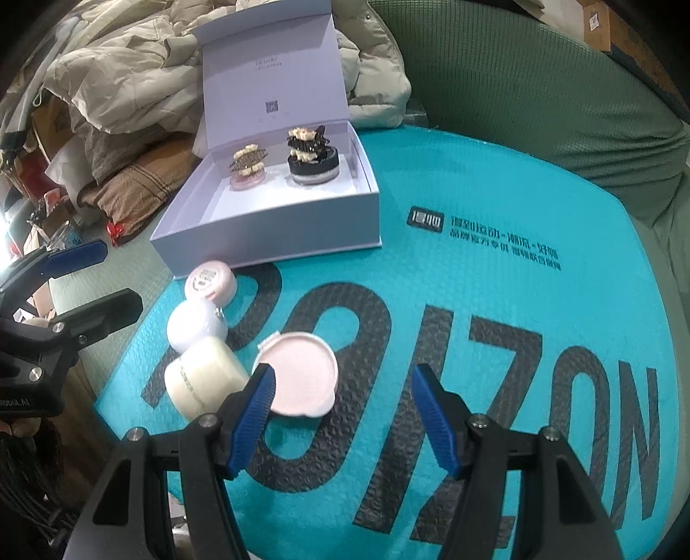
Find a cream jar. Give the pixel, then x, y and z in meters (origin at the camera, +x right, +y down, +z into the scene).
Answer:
(207, 377), at (-0.079, 0.047, 0.136)

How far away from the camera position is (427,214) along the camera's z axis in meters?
0.272

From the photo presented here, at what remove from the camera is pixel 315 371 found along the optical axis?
16.6 centimetres

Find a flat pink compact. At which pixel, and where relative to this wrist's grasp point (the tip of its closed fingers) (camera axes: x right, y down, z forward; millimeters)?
(301,379), offset (-27, 16, 35)

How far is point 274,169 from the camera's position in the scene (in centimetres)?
36.3

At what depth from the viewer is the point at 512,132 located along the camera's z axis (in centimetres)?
37.2

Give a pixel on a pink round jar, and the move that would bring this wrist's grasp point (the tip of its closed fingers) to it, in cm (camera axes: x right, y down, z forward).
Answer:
(211, 282), offset (-11.5, -5.0, 8.3)

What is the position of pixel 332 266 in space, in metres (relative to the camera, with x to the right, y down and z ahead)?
(-0.009, -0.029, 0.239)

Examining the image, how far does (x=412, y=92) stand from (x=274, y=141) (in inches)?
12.44

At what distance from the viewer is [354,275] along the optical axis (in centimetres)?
23.1

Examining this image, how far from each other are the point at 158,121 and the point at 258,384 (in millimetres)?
477

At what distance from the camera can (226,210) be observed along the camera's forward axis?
311 mm

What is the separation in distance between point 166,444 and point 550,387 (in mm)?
242

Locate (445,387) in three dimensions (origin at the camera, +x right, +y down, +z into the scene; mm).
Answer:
(73, 63, 170)

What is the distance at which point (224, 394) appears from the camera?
0.456ft

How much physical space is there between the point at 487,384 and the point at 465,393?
1.9cm

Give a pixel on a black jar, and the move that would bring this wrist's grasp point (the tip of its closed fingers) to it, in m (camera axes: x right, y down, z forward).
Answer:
(312, 166), offset (-0.037, -0.198, 0.165)

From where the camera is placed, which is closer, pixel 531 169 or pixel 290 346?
pixel 290 346

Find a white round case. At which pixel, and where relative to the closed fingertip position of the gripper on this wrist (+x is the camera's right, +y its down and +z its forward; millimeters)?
[196,329], offset (-107, -13, 43)

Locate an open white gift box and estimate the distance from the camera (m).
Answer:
(268,250), 0.235 m

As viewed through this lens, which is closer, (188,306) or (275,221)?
(188,306)

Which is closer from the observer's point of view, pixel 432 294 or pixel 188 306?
pixel 188 306

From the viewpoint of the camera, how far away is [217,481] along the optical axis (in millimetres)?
51
